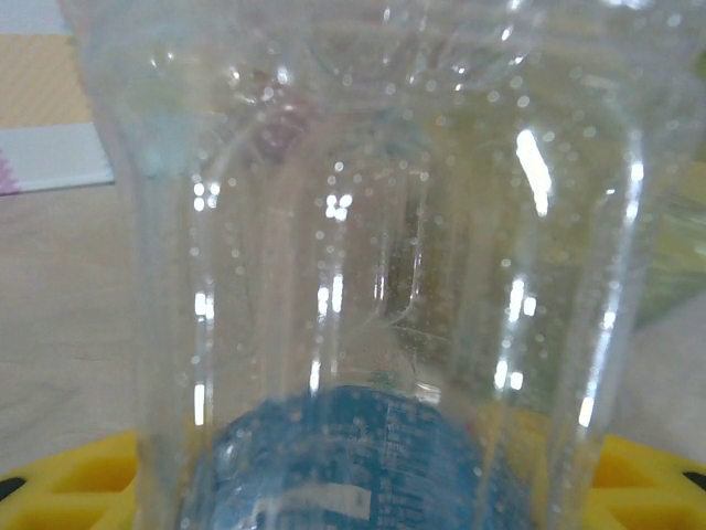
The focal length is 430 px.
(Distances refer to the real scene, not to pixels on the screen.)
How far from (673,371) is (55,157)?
28.45 inches

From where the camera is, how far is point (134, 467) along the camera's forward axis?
0.071 m

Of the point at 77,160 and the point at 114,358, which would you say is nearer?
the point at 114,358

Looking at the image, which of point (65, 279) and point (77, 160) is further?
point (77, 160)

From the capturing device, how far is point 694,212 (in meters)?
0.199

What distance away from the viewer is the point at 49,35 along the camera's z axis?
1.190 ft

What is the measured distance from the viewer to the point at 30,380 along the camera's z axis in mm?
351

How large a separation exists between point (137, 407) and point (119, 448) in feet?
1.066

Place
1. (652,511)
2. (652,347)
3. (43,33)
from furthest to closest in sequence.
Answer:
(652,347) > (43,33) > (652,511)

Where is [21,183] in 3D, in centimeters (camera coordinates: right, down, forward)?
(-34.4, -8.7, 45.3)

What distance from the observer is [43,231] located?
17.17 inches

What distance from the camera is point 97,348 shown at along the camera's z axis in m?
0.378

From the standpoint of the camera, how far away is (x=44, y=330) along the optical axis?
37.7cm

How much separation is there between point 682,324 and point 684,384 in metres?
0.096

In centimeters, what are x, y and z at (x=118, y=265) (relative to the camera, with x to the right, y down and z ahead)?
(-22.8, -0.1, 43.0)

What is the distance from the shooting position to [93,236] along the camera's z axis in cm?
44.4

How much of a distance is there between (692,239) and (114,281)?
0.447m
